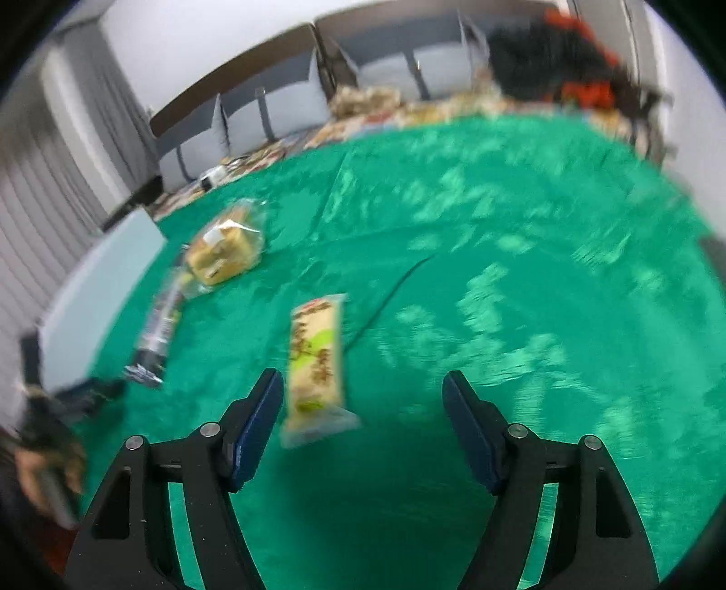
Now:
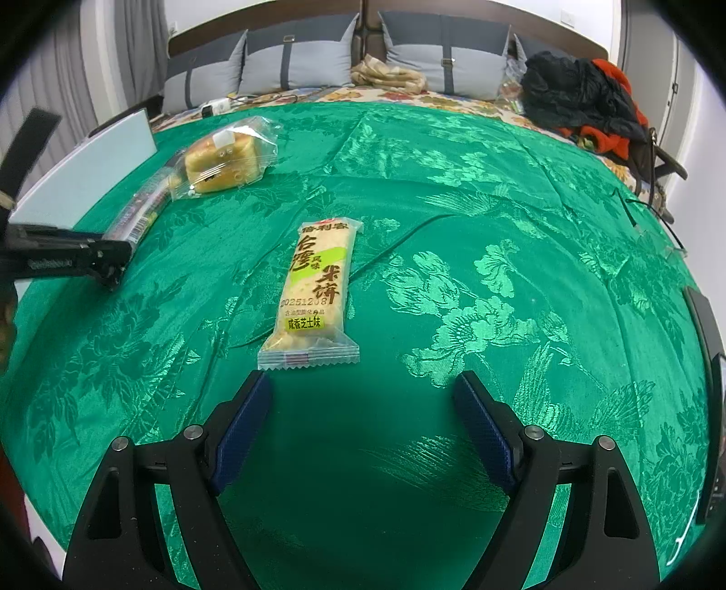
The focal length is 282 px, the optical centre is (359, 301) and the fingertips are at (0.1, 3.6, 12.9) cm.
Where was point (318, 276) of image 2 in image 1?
[312, 362]
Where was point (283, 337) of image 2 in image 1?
[297, 419]
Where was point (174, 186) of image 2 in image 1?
[185, 285]
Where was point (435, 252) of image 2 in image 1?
[419, 303]
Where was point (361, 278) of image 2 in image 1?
[354, 348]
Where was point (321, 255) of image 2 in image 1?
[312, 341]
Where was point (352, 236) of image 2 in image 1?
[338, 312]
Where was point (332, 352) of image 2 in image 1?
[337, 424]
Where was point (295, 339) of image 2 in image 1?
[305, 419]
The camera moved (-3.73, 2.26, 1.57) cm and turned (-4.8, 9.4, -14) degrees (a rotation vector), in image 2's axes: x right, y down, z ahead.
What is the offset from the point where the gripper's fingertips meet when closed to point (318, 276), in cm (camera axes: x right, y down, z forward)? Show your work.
Same point in image 1: (312, 362)
Lens distortion: small
With the camera's turn undone = (312, 362) rotated by (4.8, -9.4, 14) degrees = (253, 321)
Parallax in x = 253 - 318 = -65 px
Pixels from centre = 253 - 359 = -106 px
Depth = (focal length * move right - pixels from centre * move ahead) / parallax = (282 * (-3.73) - (-106) * 1.57) / (-65) = (-1051.86 - (-166.42)) / (-65) = -885.44 / (-65) = 13.6 cm
Right of the camera = (x - centre x) * depth / focal length = (318 - 359) * 13.6 / 282 = -2.0 cm
Down from the camera = (y - centre y) * depth / focal length = (276 - 301) * 13.6 / 282 = -1.2 cm
Offset = (right, down, depth) - fingertips = (-2.0, -1.2, 13.6) - (0.1, 3.6, 12.9) = (-2.1, -4.8, 0.7) cm
Would closing now pinch that exact spot? no
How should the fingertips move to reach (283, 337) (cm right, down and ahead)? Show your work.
Same point in image 1: (297, 419)
Lens distortion: too large to triangulate
Depth by eye ≈ 11.7 cm
Right of the camera = (x - centre x) * depth / focal length = (283 - 359) * 11.7 / 282 = -3.2 cm
Down from the camera = (y - centre y) * depth / focal length = (337 - 301) * 11.7 / 282 = 1.5 cm
Offset = (right, down, depth) - fingertips = (-3.2, 1.5, 11.7) - (0.1, 3.6, 12.9) = (-3.3, -2.1, -1.2) cm
Would closing now pinch that exact spot? no
